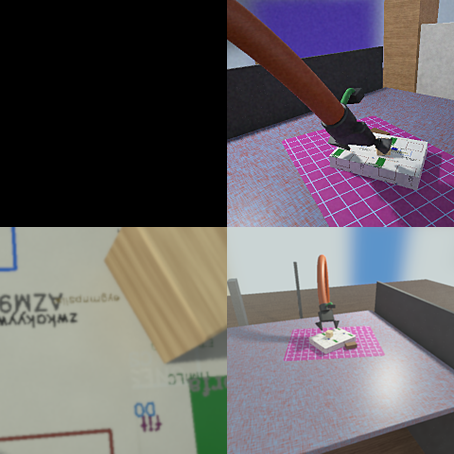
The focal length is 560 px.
Q: depth of the box located at x=40, y=341
A: 15.3 cm.
Q: Please report the distance between the lens and pixel x=102, y=452.
A: 15.0 cm.
Q: Distance, pixel x=148, y=306 to pixel x=102, y=452?
A: 4.1 cm.
Q: How far is the cube located at x=205, y=259 from where the picture was taken?
A: 12.9 cm.
Q: Which is closer: pixel x=214, y=301, pixel x=31, y=420?
A: Pixel x=214, y=301.
Q: Say the depth of pixel x=148, y=306.
A: 14.6 cm.
Q: how far is it the cube located at x=205, y=259 to the box located at x=40, y=341
A: 5.1 cm.
